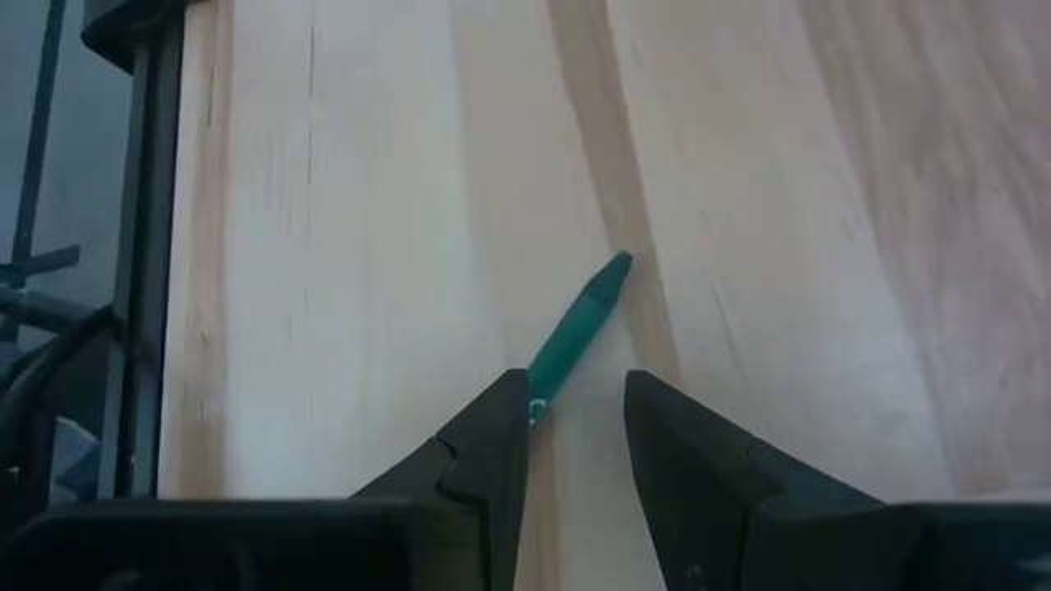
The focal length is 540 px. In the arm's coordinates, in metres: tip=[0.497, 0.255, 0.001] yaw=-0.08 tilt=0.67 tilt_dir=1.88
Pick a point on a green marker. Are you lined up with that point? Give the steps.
Green marker: at (573, 335)
Spot straight below the gripper: (585, 393)
Offset right in the image ≈ -0.001 m
Offset up in the image ≈ 0.012 m
Image right, in the arm's axes = (cos(yaw), sin(yaw)) = (cos(-0.08), sin(-0.08)) = (0.997, -0.080)
Image up, in the arm's axes = (-sin(yaw), cos(yaw)) = (0.080, 0.997)
Move = offset right * image right + offset up * image up = -0.001 * (0.997, -0.080) + 0.012 * (0.080, 0.997) = (0.000, 0.012) m
New position = tip + move = (0.497, 0.255) + (0.000, 0.012) = (0.497, 0.267) m
Length of the move = sqrt(0.000^2 + 0.012^2) = 0.012 m
Lined up (within 0.02 m)? 0.012 < 0.02, so yes
